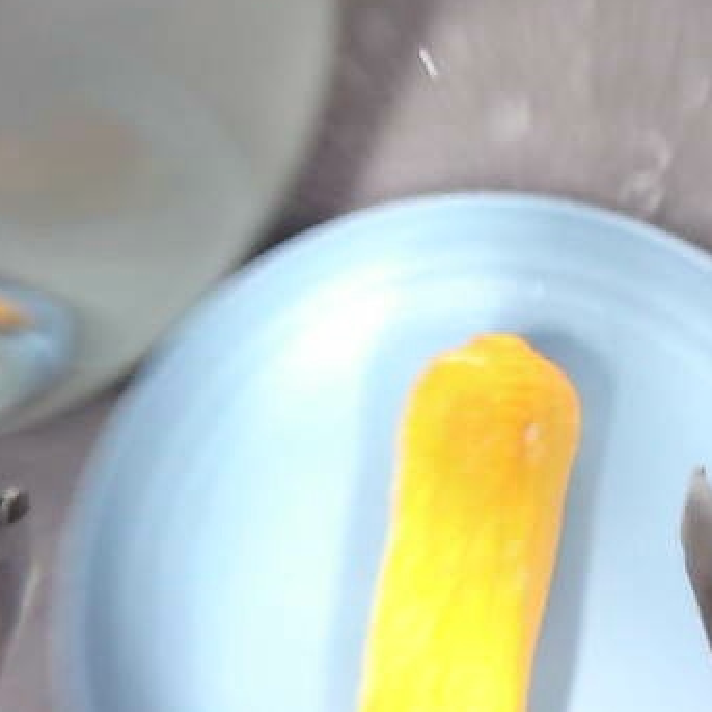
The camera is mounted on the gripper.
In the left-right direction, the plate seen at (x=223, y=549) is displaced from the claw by 4.0 cm left.
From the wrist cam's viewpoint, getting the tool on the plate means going down.
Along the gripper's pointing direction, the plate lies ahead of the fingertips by 10.5 cm.
